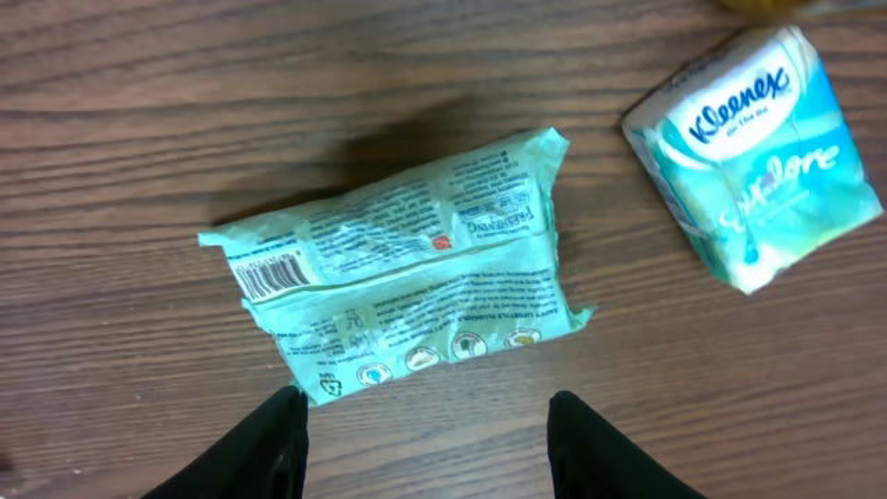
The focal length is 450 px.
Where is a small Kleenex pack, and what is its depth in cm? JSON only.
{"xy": [756, 153], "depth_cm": 13.8}
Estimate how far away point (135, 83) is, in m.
0.145
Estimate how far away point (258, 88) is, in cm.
14.8
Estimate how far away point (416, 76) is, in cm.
14.9
